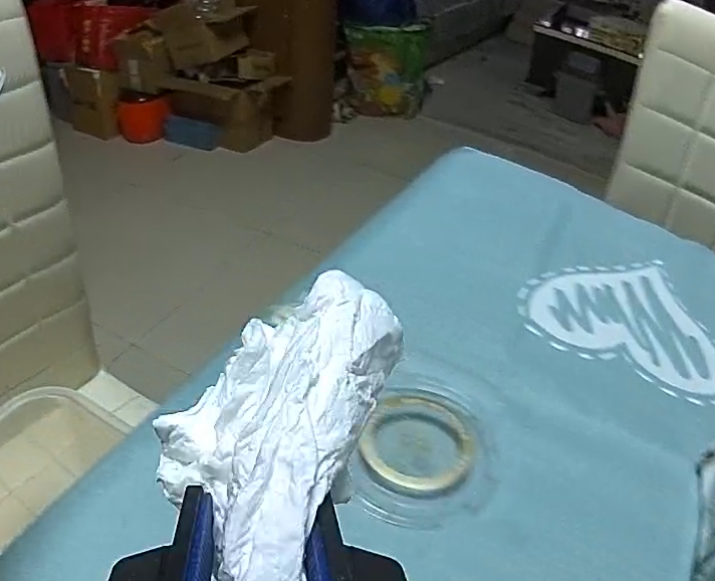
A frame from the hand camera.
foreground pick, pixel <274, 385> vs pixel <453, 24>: pixel <274, 385>
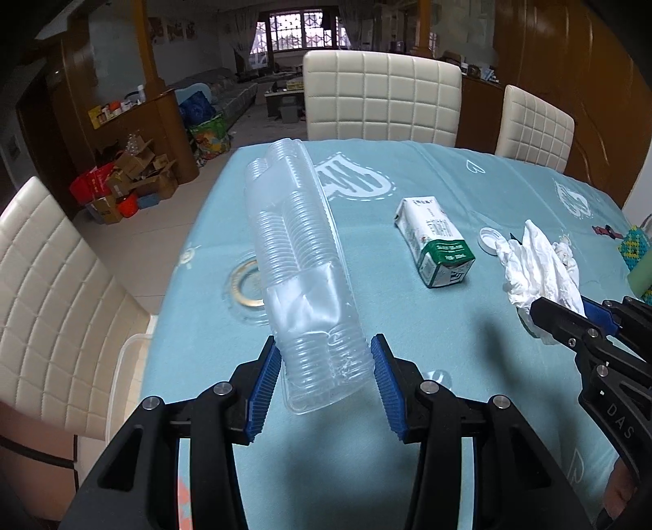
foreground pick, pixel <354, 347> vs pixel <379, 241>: pixel <354, 347>
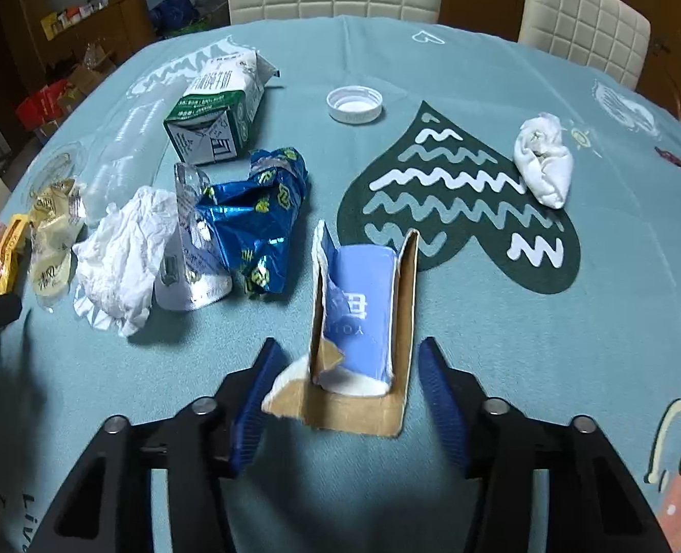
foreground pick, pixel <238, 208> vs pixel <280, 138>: pixel <238, 208>
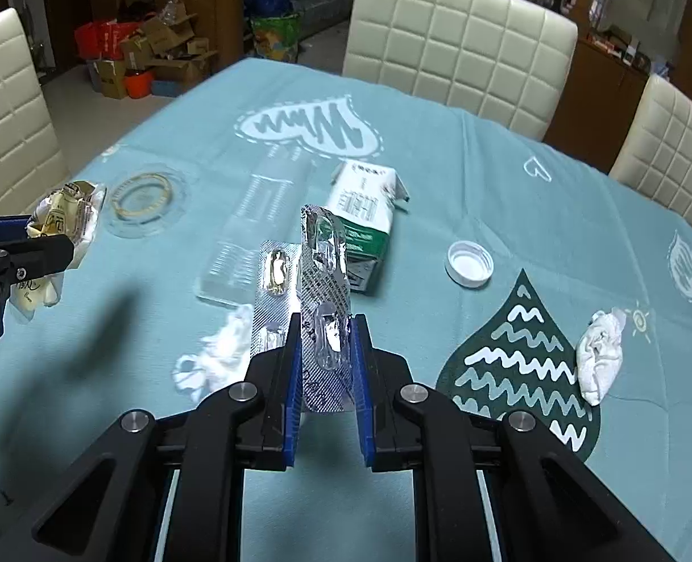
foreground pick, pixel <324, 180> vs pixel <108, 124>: pixel <324, 180>
